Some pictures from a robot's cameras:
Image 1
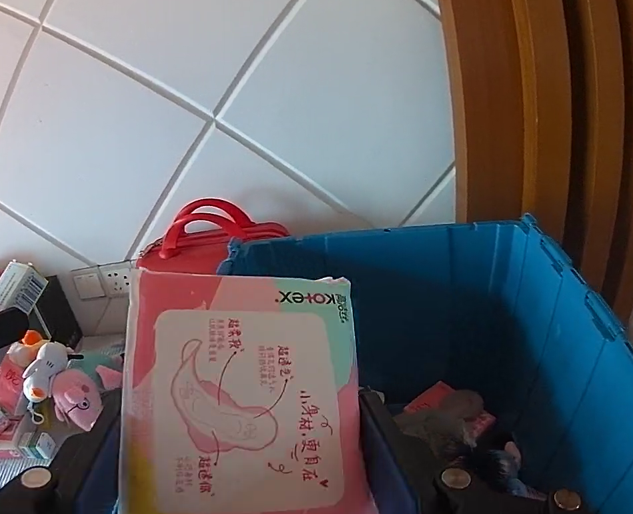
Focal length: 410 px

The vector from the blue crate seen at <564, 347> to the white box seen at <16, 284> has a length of 47.8 cm.
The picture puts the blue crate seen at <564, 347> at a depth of 37.2 cm.
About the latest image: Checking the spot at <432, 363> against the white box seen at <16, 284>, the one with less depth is the white box seen at <16, 284>.
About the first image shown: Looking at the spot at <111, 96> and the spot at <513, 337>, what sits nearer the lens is the spot at <513, 337>.
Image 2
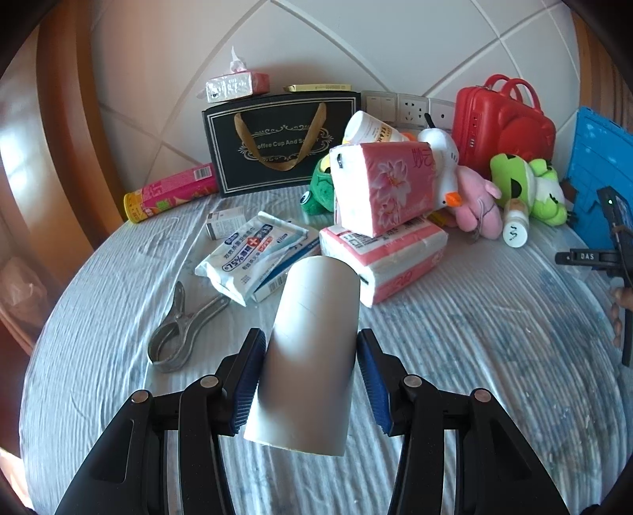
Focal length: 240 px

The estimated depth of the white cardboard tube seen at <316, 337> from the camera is 10.5 cm.
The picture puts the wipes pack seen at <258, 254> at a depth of 25.7 cm.
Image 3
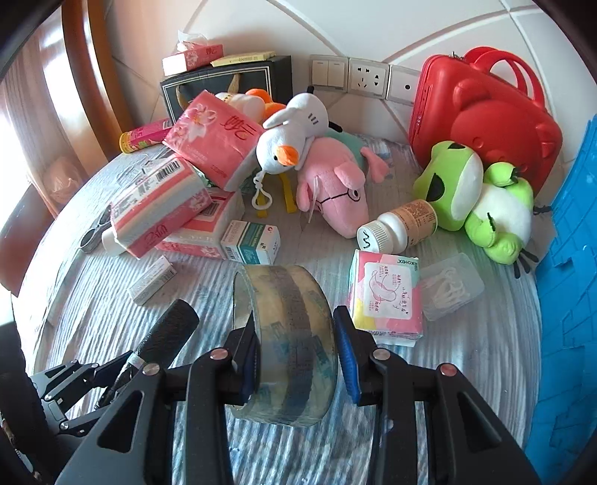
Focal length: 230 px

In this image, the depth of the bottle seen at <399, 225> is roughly 23.8 cm.
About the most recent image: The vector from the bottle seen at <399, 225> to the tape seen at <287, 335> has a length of 20.0 cm.
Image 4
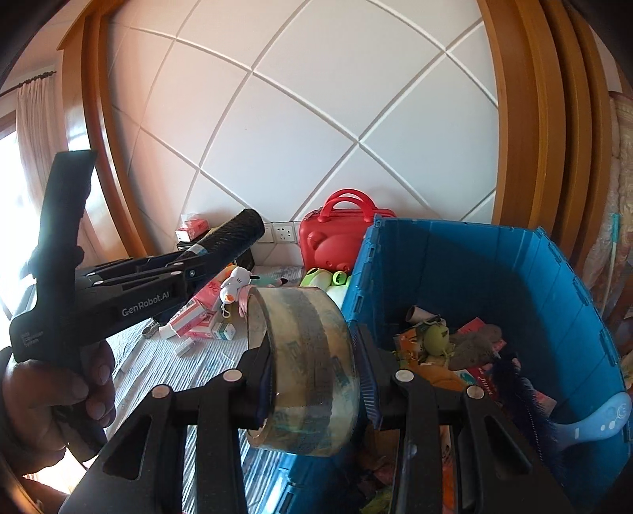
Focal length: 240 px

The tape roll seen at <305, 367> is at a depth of 9.3 cm.
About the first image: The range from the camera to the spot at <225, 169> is 76.3 cm.
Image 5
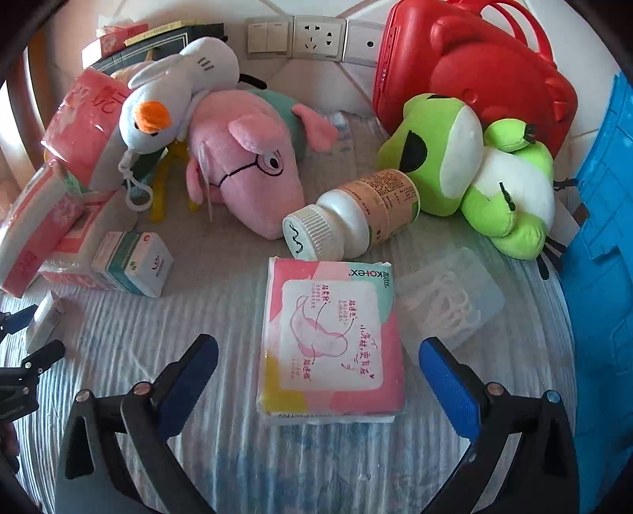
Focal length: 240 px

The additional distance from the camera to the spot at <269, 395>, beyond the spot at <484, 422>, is 4.3 cm.
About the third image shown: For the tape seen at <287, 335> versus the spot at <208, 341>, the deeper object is the spot at <208, 341>.
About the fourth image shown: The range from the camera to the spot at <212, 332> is 66.0 cm.
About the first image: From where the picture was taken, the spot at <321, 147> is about 75.5 cm away.
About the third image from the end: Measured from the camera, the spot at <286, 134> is 20.7 cm away.
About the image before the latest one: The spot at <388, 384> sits 7.6 cm from the camera.
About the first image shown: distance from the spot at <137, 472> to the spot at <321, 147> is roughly 72.4 cm
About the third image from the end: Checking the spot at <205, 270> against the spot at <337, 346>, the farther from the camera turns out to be the spot at <205, 270>.
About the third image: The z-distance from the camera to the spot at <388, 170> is 29.9 cm.
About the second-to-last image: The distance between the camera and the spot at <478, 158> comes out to 57.3 cm.
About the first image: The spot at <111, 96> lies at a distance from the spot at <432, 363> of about 73.8 cm.
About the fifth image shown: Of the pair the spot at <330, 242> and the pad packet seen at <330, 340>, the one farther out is the spot at <330, 242>.
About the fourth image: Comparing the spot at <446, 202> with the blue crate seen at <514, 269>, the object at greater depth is the spot at <446, 202>.
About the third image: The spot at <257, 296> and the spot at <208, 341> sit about 16.1 cm from each other.
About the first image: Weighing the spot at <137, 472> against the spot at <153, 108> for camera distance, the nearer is the spot at <137, 472>.
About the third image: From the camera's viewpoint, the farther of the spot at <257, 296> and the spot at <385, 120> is the spot at <385, 120>.
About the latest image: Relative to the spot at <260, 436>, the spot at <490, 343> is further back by 3.8 cm.
